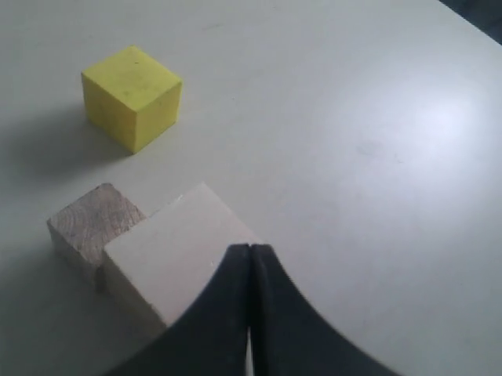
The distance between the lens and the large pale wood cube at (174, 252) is 23.6 cm.
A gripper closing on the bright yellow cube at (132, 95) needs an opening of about 8.7 cm.
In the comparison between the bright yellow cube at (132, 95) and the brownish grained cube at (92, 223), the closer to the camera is the brownish grained cube.
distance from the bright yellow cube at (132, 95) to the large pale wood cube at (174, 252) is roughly 14.4 cm
